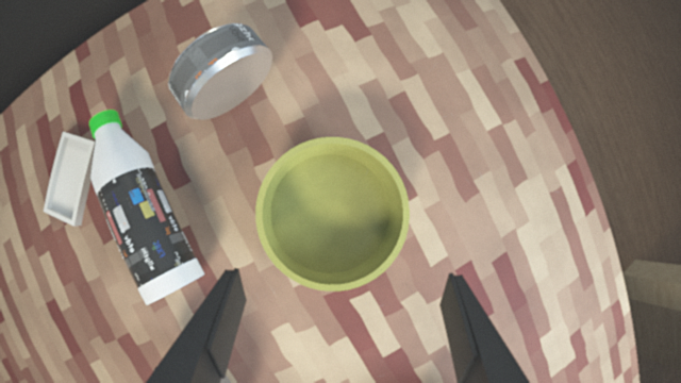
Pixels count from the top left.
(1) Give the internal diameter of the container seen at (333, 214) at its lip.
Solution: About 4.1 in
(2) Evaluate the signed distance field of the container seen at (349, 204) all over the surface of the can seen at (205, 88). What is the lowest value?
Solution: About 2.8 in
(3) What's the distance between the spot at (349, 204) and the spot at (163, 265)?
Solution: About 6.4 in
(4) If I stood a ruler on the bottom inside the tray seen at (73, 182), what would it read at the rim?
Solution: About 0.3 in
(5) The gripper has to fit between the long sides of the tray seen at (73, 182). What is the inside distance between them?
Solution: About 1.6 in
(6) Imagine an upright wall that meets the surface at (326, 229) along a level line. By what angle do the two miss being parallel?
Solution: About 90°
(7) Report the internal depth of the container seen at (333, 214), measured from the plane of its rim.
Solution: About 1.7 in
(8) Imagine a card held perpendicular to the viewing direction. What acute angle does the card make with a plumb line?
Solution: About 84°
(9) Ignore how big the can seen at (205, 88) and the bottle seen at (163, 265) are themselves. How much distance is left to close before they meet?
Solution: About 2.0 in
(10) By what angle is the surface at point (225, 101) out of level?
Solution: About 90°
